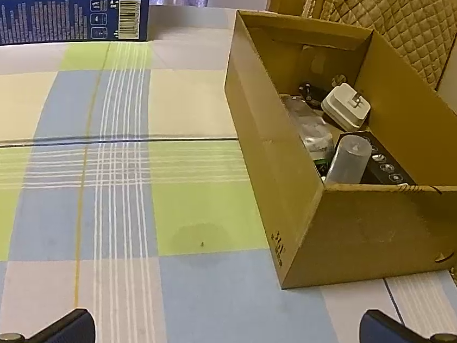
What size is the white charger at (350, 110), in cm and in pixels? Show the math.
True span ≈ 6.4 cm
Edge pixels: (330, 92), (363, 123)
Apparent span = √((363 - 330)² + (123 - 92)²) = 45 px
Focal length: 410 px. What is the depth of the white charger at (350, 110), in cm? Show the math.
Depth = focal length · true span / apparent span = 410 · 6.4 / 45 = 58.3 cm
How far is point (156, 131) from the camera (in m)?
0.506
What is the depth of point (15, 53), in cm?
58.9
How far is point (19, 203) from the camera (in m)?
0.395
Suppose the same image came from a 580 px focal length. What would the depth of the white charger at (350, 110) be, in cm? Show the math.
Depth = focal length · true span / apparent span = 580 · 6.4 / 45 = 82.5 cm
